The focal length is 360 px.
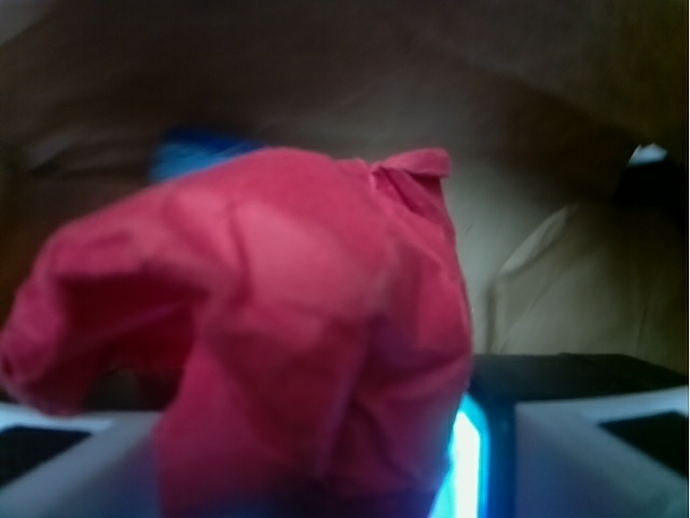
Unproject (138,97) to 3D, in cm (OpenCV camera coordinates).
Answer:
(-6.8, -6.0, 12.4)

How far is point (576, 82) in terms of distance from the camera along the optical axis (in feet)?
0.259

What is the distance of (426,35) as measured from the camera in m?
0.096

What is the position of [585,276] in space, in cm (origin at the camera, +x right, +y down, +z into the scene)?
(8.9, 0.4, 11.8)

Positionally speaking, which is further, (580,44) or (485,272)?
(485,272)

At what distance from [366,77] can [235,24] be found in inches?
1.72

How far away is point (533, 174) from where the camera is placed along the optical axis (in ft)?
0.415

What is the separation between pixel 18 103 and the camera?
0.105 m

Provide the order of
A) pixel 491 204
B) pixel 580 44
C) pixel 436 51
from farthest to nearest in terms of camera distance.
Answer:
pixel 491 204 → pixel 436 51 → pixel 580 44

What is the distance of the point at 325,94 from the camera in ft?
0.406

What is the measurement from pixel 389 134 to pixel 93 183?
12.6 centimetres

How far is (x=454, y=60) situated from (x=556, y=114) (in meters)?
0.040

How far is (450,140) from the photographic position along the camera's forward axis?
0.129m

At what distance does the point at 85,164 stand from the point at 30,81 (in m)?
0.047

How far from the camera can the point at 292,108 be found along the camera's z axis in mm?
129

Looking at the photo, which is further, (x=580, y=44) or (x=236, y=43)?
(x=236, y=43)

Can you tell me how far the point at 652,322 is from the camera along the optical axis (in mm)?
110
